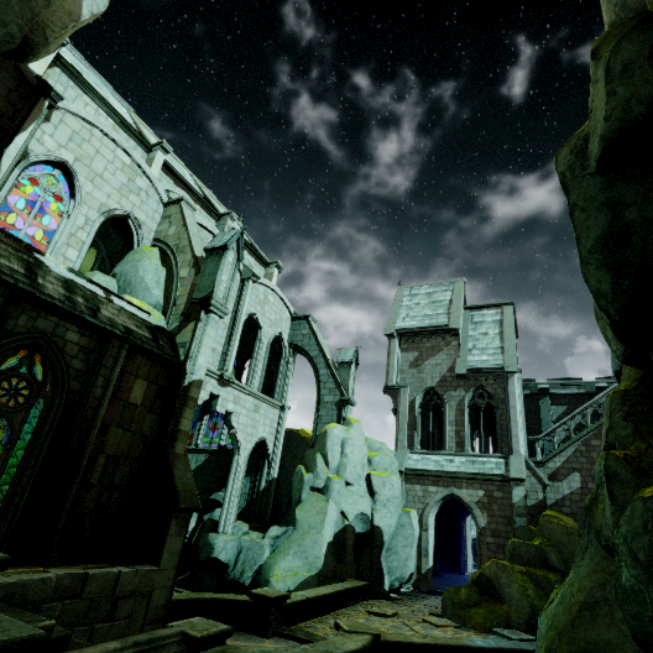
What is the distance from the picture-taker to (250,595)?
11850 mm

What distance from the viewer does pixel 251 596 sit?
11817 millimetres

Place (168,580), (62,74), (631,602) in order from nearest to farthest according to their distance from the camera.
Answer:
(631,602), (168,580), (62,74)

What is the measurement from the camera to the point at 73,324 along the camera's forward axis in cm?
1057

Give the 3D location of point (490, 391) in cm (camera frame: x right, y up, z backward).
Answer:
(1049, -414, -2496)

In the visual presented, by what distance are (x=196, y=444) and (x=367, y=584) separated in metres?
14.8

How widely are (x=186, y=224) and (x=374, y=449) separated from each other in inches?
622

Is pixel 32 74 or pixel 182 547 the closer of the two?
pixel 182 547

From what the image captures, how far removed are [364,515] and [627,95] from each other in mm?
19352

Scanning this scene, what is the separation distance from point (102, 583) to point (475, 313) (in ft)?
90.2

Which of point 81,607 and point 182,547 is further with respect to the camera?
point 182,547

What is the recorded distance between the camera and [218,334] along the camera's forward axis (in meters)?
21.2

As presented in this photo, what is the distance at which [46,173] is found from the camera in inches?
566

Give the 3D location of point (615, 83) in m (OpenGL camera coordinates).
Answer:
(5.16, 4.34, -6.94)

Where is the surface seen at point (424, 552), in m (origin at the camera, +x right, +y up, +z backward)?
(5.57, -12.75, -22.13)

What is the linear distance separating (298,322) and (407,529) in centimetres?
1434

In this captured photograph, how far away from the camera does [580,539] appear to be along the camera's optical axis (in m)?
17.3

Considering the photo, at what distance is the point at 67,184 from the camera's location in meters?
15.0

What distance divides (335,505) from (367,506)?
195 centimetres

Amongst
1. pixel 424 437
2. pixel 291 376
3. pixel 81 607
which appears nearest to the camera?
pixel 81 607

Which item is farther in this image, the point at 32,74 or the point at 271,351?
the point at 271,351

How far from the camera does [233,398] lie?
21412mm

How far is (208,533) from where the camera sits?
809 inches
